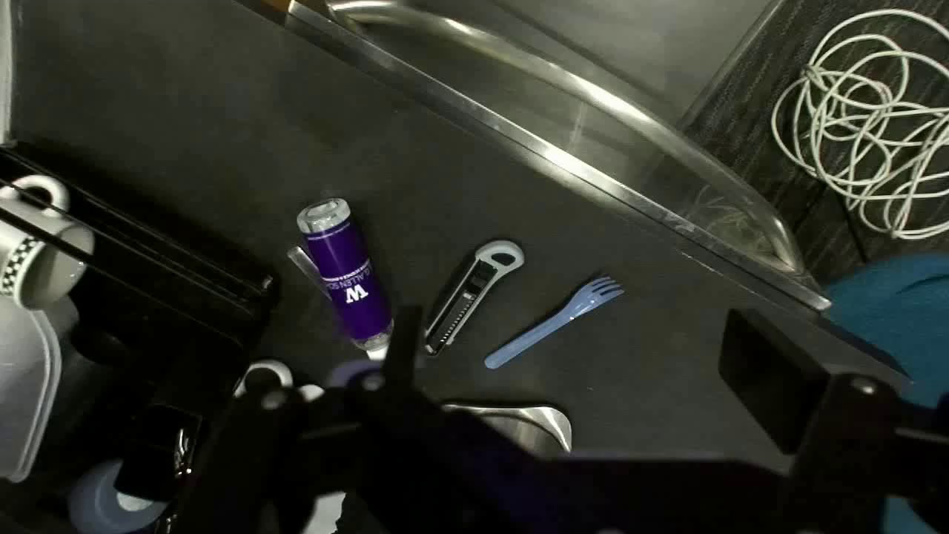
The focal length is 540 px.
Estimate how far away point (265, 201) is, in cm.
57.3
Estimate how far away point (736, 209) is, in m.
0.58
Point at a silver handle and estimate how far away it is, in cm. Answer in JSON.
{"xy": [690, 154], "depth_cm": 53.7}
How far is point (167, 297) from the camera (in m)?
0.58
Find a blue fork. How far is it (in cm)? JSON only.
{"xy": [601, 290], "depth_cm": 58.6}
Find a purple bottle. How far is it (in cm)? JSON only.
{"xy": [334, 238], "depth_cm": 51.8}
